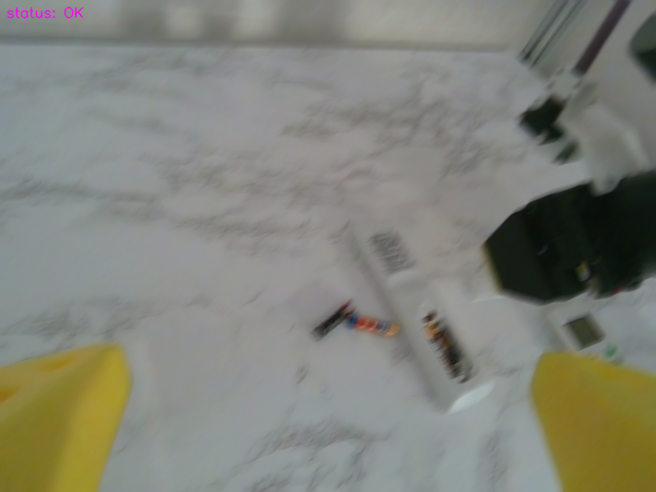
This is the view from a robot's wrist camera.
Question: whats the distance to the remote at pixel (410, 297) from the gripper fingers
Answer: My estimate: 26.1 centimeters.

